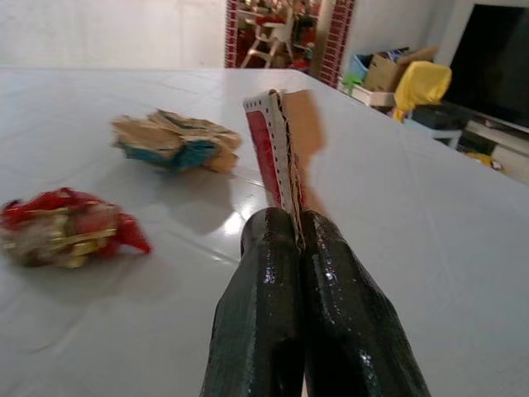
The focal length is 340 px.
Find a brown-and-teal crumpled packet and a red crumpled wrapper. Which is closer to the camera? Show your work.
Brown-and-teal crumpled packet: pixel (174, 141), depth ≈ 31.2 cm
Red crumpled wrapper: pixel (64, 233), depth ≈ 20.5 cm
Compare the depths: 20.5 < 31.2
Closer to the camera: red crumpled wrapper
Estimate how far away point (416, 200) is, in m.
0.346
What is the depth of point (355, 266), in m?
0.070
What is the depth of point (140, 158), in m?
0.295
